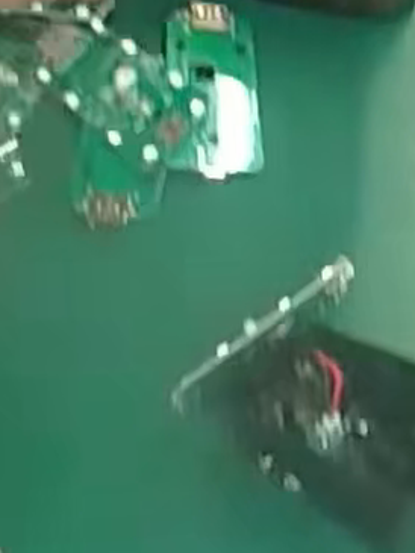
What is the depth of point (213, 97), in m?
0.349
